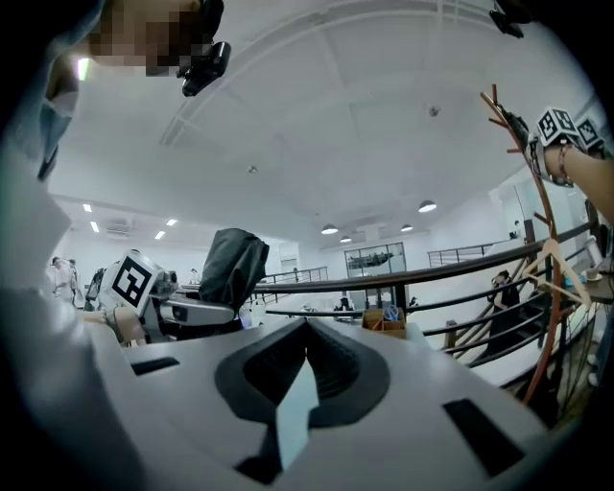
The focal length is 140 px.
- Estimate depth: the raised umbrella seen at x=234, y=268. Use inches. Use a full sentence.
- The raised umbrella seen at x=234, y=268 lies at roughly 7.6 inches from the camera.
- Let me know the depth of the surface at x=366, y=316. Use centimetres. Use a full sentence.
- The camera is separated from the surface at x=366, y=316 by 67.2 centimetres.
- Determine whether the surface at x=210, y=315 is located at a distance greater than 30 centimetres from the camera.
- no
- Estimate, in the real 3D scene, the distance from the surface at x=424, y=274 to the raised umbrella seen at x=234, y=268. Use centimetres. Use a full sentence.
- From the surface at x=424, y=274 to the raised umbrella seen at x=234, y=268 it is 99.6 centimetres.
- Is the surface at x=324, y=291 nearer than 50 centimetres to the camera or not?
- no
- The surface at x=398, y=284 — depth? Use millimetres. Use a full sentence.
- Looking through the camera, the surface at x=398, y=284 is about 796 millimetres away.
